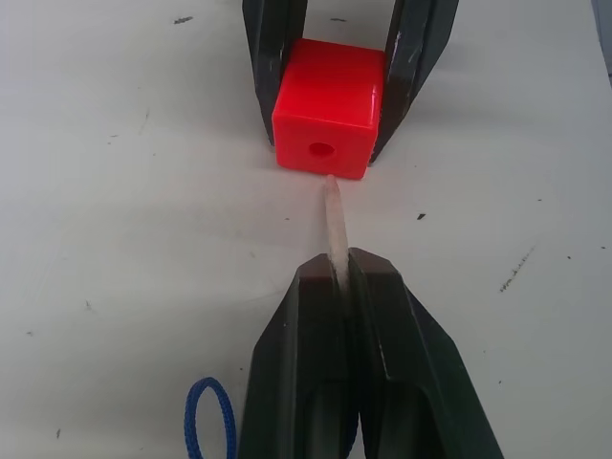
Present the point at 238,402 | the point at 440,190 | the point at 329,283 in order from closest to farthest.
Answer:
the point at 329,283 < the point at 238,402 < the point at 440,190

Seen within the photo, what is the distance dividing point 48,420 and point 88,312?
0.029m

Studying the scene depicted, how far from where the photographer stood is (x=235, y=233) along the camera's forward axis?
0.388 feet

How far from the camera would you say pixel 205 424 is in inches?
3.88

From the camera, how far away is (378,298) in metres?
0.071

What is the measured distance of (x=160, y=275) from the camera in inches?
4.47

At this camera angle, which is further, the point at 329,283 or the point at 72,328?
the point at 72,328

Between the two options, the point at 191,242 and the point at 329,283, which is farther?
the point at 191,242

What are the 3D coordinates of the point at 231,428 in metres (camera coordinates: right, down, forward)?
(-0.020, 0.053, 0.098)

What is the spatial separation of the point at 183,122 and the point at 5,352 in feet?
0.290

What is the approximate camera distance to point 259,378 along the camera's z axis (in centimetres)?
6.2

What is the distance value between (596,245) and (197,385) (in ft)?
0.419

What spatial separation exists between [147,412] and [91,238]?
2.19 inches

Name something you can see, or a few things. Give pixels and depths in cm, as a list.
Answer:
- red block (330,109): 10.2 cm

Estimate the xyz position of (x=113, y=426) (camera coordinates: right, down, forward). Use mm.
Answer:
(-52, 53, 99)

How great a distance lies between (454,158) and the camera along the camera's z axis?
0.418 feet

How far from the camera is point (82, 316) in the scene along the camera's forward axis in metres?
0.110

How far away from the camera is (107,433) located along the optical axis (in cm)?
9.9
